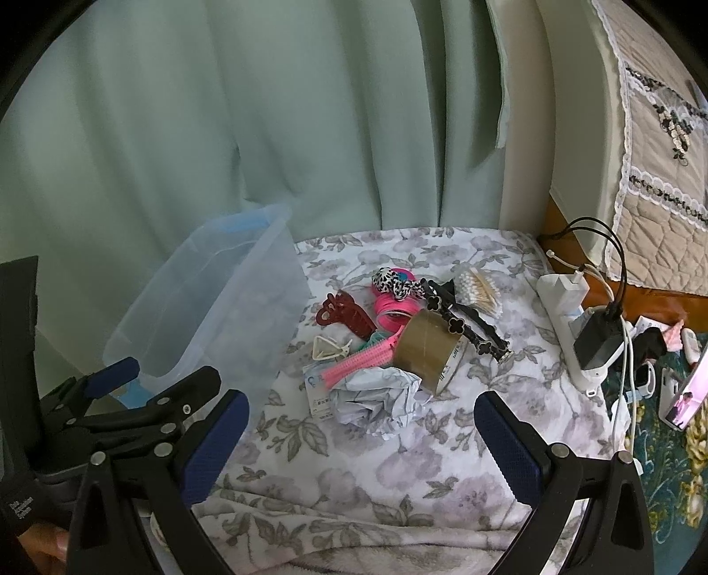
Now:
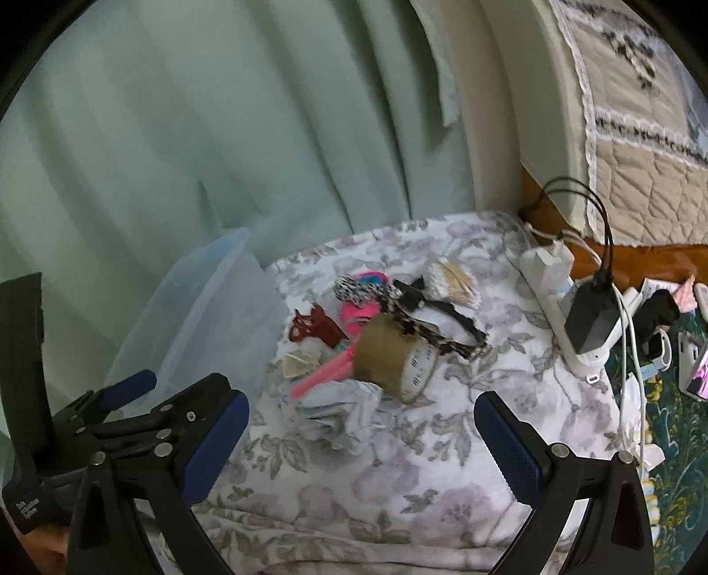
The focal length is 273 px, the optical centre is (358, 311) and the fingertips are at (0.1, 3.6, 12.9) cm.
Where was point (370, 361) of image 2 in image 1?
[412, 352]
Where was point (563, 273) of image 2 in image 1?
[578, 299]
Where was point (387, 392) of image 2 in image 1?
[423, 383]
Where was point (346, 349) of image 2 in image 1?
[385, 338]
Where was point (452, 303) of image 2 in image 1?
[477, 309]
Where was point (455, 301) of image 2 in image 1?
[479, 308]
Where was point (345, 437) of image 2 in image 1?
[390, 421]
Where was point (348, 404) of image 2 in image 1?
[394, 390]
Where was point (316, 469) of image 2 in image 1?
[338, 453]
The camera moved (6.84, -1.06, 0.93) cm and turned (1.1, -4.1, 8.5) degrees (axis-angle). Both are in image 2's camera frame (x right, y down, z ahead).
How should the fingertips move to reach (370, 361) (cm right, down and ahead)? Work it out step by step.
In image 1: (412, 352)
Lens distortion: small
Corrected for the turn = (412, 352) rotated by (-1.1, 4.1, -8.5) degrees = (439, 348)
Shift in x = 439 - 370 = 69 px
Pixels from centre = 439 - 358 = 81 px
Depth = (focal length * move right - pixels from centre * move ahead) / shift = (273 * 6.84 - 81 * 0.93) / 69 = (1867.32 - 75.33) / 69 = 1791.99 / 69 = 26.0 cm
Right of the camera = (x - centre x) * depth / focal length = (370 - 358) * 26.0 / 273 = 1.1 cm
Down from the camera = (y - centre y) * depth / focal length = (361 - 311) * 26.0 / 273 = 4.8 cm
From the fingertips = (right, down, depth) - fingertips = (1.1, 4.8, 26.0) - (0.1, 3.6, 12.9) = (1.0, 1.2, 13.1) cm
Is that point where the fingertips would close? no
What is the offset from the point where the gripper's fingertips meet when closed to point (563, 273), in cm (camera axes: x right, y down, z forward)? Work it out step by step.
In image 1: (578, 299)
Lens distortion: too large to triangulate
Depth by eye ≈ 24.0 cm
Right of the camera ≈ 23.0 cm
Down from the camera ≈ -4.3 cm
From the fingertips = (right, down, depth) - fingertips = (23.0, -4.3, 24.0) - (0.1, 3.6, 12.9) = (22.9, -7.9, 11.1) cm
Is that point where the fingertips would close? no
